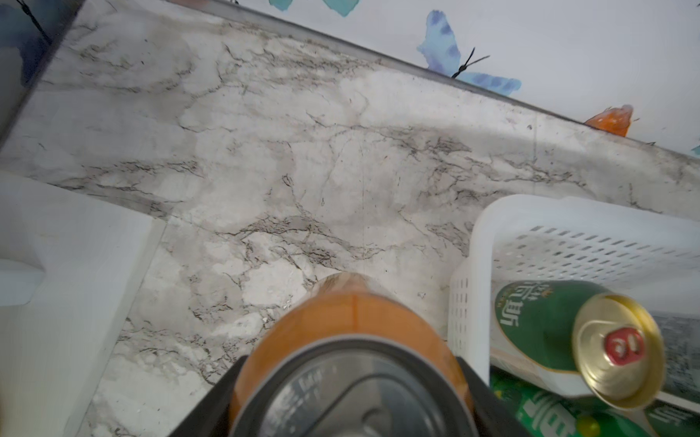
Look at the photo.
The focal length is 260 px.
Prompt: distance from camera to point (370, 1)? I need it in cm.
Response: Approximately 26.7 cm.

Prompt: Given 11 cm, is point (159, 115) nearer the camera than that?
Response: No.

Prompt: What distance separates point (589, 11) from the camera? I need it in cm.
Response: 23.6 cm, roughly.

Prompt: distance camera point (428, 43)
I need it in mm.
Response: Depth: 289 mm.

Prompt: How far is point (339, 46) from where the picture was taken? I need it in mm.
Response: 304 mm or so.

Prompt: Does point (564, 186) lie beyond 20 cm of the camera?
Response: Yes.

